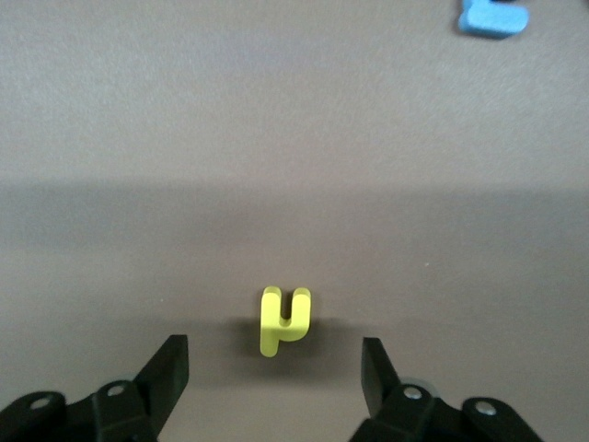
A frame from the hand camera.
From the hand camera's perspective, the yellow hooked letter located at (282, 321) is offset from the gripper centerline by 1.5 cm up.
The off-center distance of the yellow hooked letter located at (282, 321) from the gripper centerline is 0.3 cm right.
